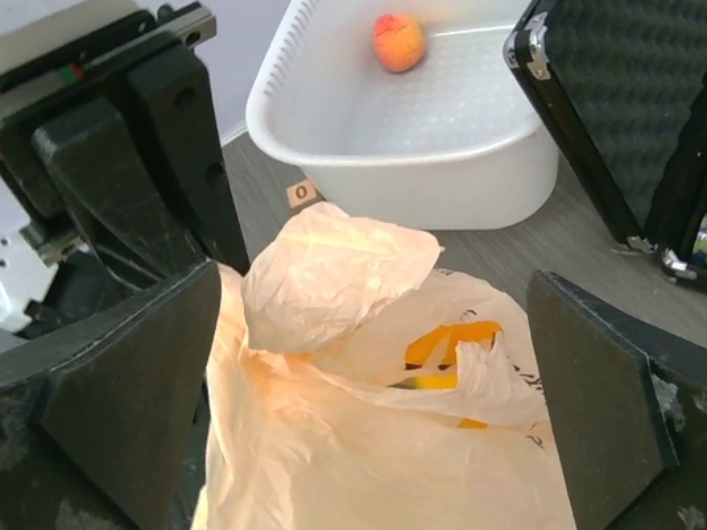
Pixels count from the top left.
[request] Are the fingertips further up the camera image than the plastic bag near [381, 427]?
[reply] Yes.
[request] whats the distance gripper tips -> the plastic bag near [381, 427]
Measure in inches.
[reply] 3.1 inches.
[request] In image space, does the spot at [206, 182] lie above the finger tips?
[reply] Yes.
